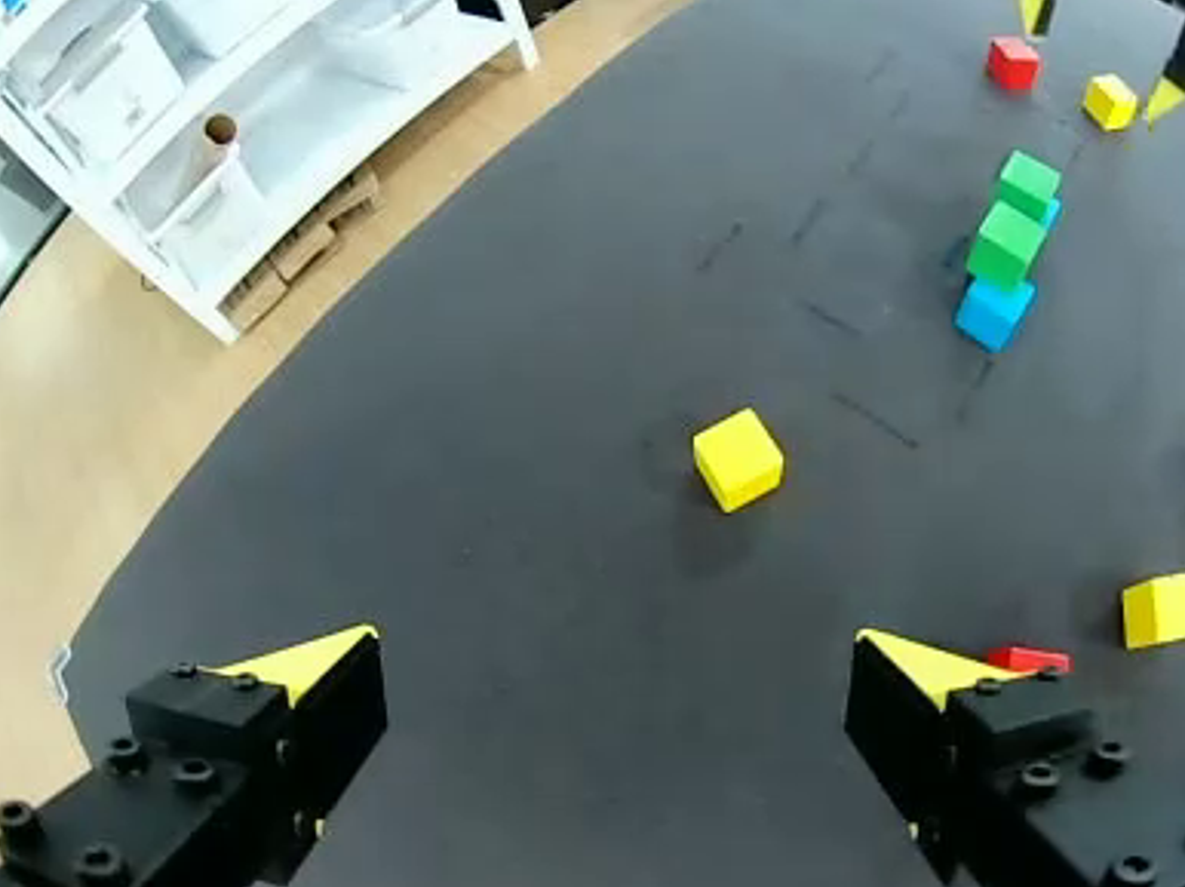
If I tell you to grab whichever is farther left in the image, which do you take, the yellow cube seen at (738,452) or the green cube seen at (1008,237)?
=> the yellow cube
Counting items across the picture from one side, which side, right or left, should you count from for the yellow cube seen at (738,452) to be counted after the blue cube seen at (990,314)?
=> right
